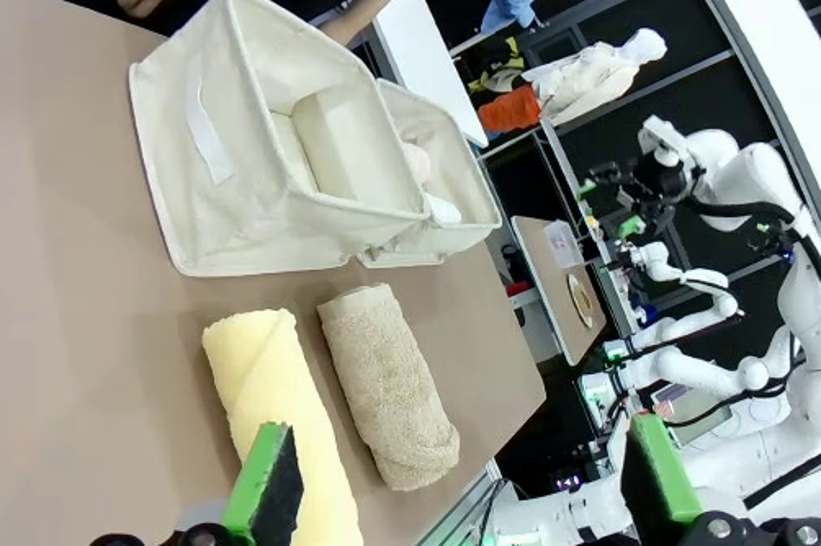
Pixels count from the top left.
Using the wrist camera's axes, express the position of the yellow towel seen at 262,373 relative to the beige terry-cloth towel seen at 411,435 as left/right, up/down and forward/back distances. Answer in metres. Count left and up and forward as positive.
+0.100, +0.084, -0.140
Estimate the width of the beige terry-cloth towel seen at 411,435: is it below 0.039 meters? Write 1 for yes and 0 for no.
0
